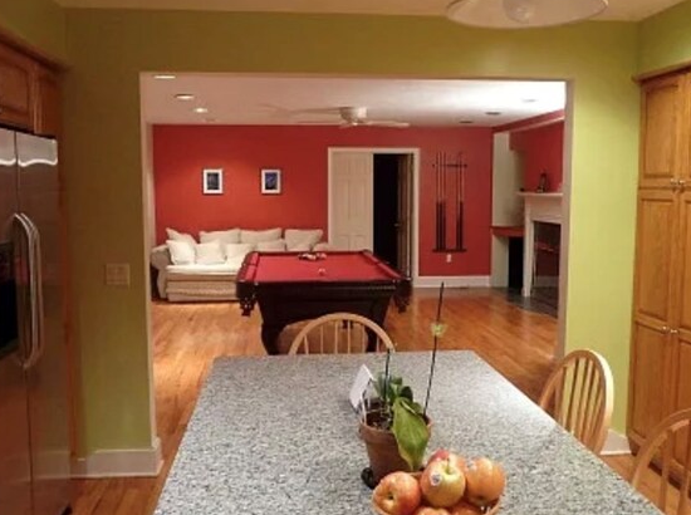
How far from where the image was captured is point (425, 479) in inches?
45.5

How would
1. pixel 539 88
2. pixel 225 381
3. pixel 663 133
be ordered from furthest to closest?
pixel 539 88 → pixel 663 133 → pixel 225 381

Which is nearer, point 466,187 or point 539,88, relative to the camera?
point 539,88

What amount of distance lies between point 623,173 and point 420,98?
12.1 feet

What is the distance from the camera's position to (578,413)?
2.23 metres

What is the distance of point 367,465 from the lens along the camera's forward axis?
1616 millimetres

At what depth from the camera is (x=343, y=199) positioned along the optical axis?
10888 mm

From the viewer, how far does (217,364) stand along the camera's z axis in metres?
2.56

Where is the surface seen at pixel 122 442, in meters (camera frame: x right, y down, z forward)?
(-1.17, 0.98, 3.89)

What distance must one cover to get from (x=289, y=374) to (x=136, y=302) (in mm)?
1676

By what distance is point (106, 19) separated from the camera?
12.0 ft

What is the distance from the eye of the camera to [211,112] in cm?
886

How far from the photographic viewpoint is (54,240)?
3.16 m

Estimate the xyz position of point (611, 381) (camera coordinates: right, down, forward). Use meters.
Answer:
(0.74, 0.35, 2.03)

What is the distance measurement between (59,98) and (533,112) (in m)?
6.36

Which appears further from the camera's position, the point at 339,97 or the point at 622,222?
the point at 339,97

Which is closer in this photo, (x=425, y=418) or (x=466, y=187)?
(x=425, y=418)

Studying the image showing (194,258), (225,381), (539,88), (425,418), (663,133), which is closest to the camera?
(425,418)

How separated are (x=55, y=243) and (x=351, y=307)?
2.62 m

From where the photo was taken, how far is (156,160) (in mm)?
10489

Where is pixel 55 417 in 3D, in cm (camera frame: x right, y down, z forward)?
(-122, 68, 313)

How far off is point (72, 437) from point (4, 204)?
1.68 meters

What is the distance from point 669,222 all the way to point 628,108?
690 mm
